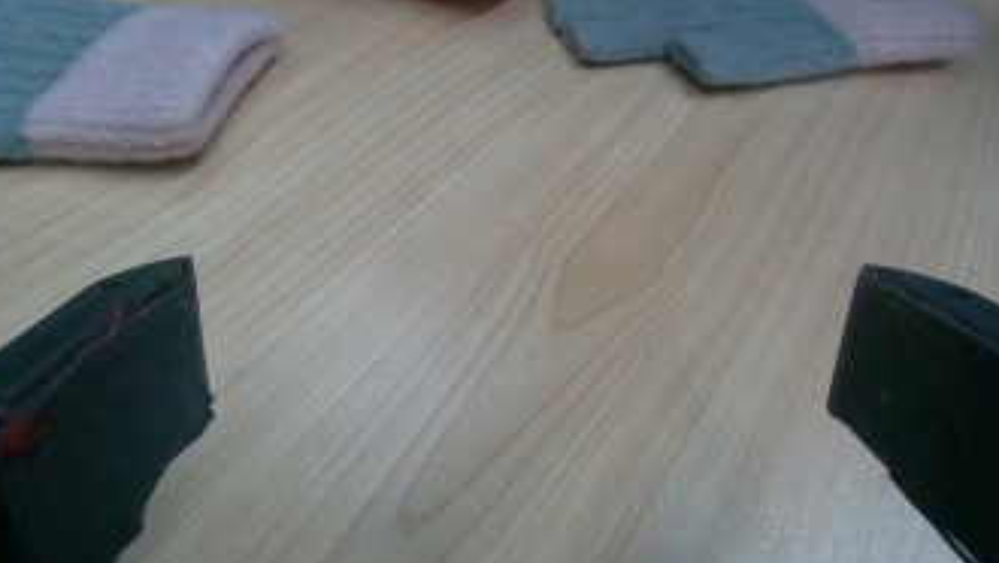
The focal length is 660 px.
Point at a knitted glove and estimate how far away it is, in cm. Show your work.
Location: (761, 19)
Edge pixels: (548, 16), (972, 23)
Size in pixels = √((972 − 548)² + (23 − 16)²) = 424 px
Real size ≈ 16.3 cm
Depth = focal length × real size / size in pixels = 660 × 16.3 / 424 = 25.4 cm
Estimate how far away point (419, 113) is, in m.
0.22
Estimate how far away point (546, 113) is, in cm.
22.4
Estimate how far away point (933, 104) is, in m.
0.24
